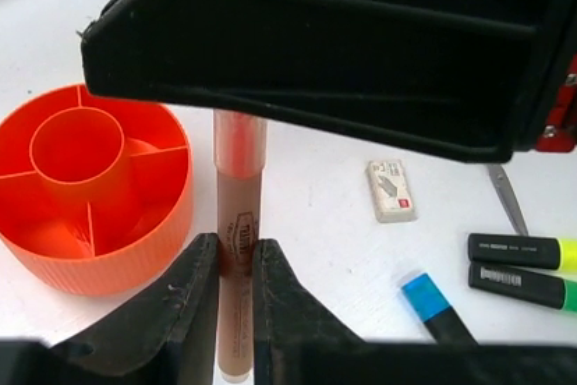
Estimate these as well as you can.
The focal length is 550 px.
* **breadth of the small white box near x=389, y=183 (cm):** 3
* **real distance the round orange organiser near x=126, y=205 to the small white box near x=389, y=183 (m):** 0.23
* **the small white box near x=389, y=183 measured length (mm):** 56
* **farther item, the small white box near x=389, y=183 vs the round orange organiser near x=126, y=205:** small white box
